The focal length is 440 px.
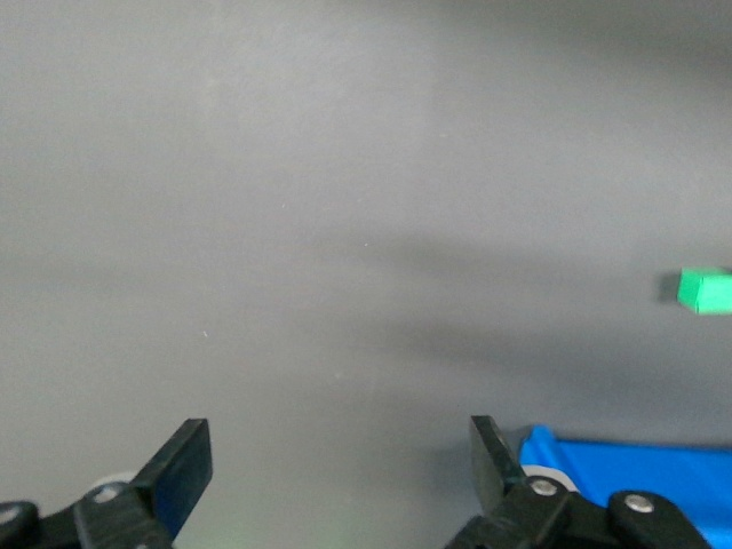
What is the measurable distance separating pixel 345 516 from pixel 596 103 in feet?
1.864

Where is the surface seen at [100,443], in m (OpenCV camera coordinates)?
(-0.339, 0.206, 0.552)

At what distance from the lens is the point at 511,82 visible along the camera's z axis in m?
0.429

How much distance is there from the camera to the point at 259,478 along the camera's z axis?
0.566 m

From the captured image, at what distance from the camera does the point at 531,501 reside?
0.329 feet

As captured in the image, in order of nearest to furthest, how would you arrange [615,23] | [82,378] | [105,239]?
[615,23] < [105,239] < [82,378]

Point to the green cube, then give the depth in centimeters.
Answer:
(705, 291), 45.8 centimeters

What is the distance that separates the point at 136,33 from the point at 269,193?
0.626ft

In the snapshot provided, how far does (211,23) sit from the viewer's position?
414 mm

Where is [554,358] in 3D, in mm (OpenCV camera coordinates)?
(215, 92, 514)

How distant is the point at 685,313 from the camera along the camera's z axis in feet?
1.636

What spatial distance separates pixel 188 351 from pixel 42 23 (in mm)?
353

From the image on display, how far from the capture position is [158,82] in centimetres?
42.9

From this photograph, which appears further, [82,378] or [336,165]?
[82,378]

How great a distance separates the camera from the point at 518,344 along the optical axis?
51.0 centimetres

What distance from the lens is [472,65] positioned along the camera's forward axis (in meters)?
0.425

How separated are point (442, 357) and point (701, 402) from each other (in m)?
0.322

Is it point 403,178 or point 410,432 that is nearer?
point 403,178
